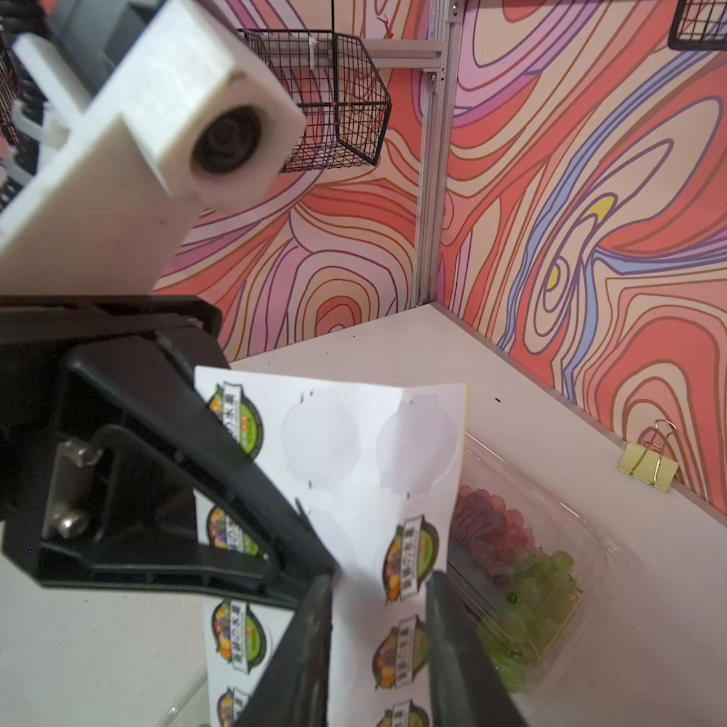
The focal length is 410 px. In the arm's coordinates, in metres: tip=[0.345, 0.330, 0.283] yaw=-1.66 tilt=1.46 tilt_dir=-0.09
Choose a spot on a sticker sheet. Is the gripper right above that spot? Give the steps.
Sticker sheet: pixel (355, 448)
Spot straight below the gripper: (382, 618)
Error right in the picture ≈ -0.009 m
Error up in the picture ≈ 0.019 m
Picture right, in the arm's axes = (cos(yaw), sin(yaw)) = (cos(-1.66), sin(-1.66)) = (-0.089, -0.996)
Picture up, in the arm's axes = (-sin(yaw), cos(yaw)) = (0.996, -0.089)
Move = error right × picture right + error up × picture up = -0.009 × (-0.089, -0.996) + 0.019 × (0.996, -0.089) = (0.020, 0.007) m
Target = tip + move = (0.345, 0.330) + (0.020, 0.007) = (0.365, 0.337) m
Distance to move = √(0.020² + 0.007²) = 0.021 m
Lined up (within 0.02 m)? 0.021 ≥ 0.02, so no
